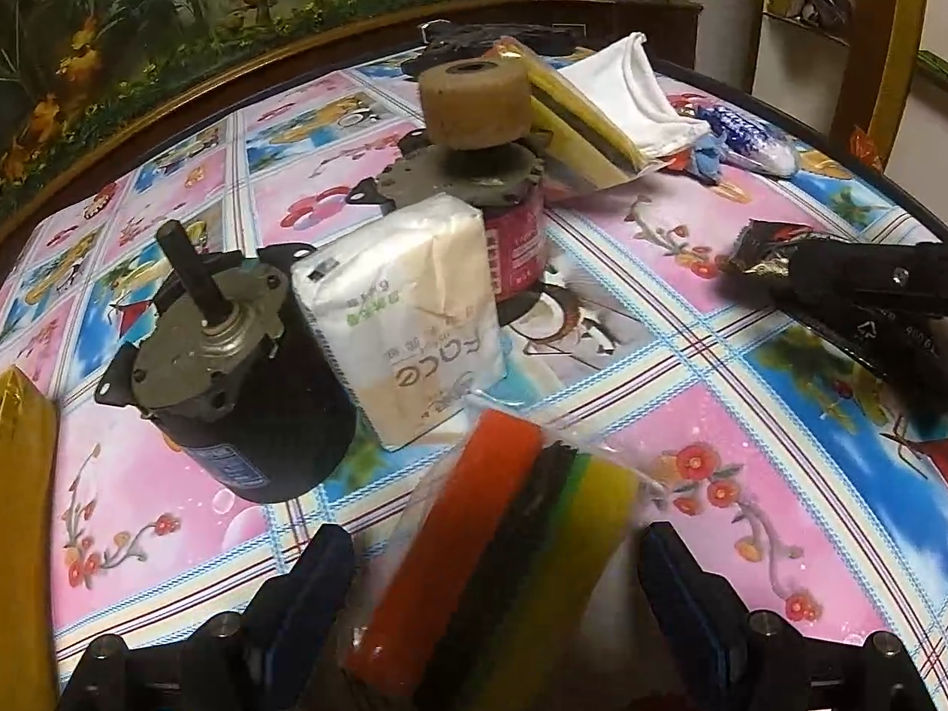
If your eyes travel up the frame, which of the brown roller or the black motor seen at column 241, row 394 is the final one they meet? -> the brown roller
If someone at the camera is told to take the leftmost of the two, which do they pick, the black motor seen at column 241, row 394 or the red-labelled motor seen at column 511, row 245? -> the black motor
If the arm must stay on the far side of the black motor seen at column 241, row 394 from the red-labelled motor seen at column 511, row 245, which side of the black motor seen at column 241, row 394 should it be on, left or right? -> left
